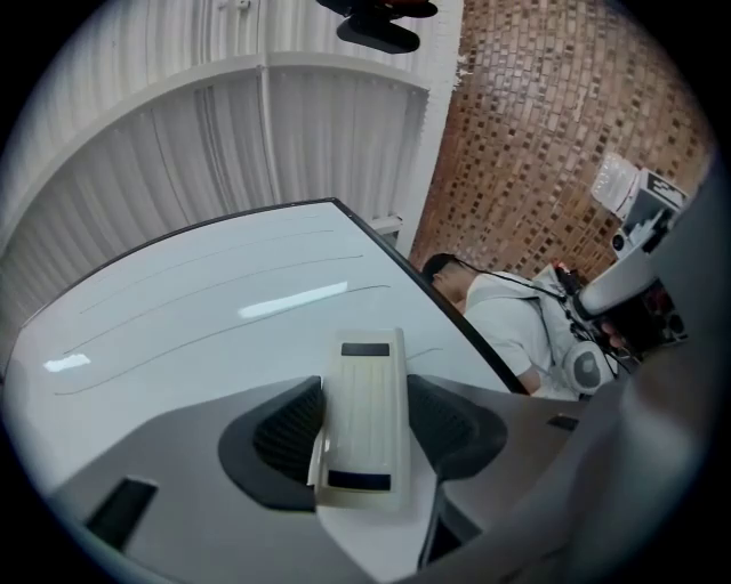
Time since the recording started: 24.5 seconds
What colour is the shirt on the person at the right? White
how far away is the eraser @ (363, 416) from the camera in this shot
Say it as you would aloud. Three inches
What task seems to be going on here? Wiping lines off a whiteboard
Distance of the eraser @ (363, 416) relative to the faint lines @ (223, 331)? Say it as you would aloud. Six inches
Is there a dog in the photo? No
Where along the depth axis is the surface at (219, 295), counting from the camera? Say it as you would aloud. Seven inches
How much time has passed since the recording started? 24.5 seconds have passed since the recording started.
